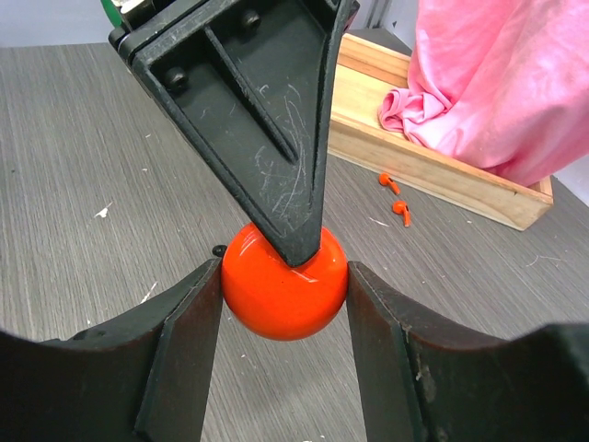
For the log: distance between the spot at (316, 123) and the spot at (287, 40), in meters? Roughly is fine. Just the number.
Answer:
0.03
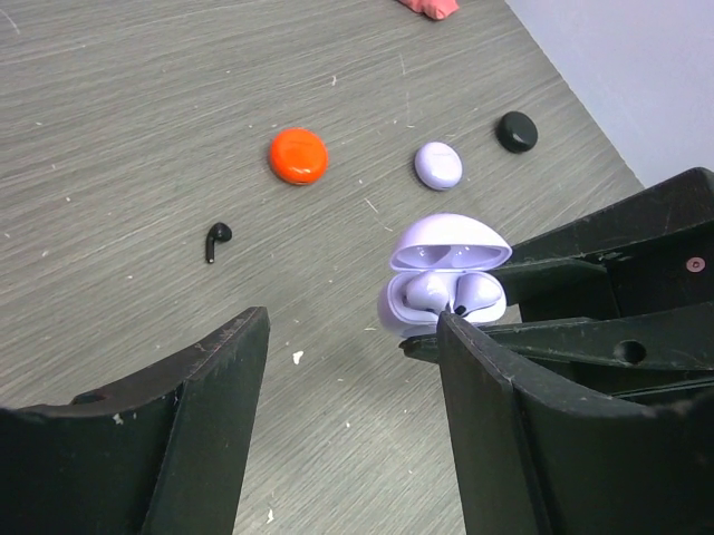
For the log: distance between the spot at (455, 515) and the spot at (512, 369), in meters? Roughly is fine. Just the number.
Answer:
0.29
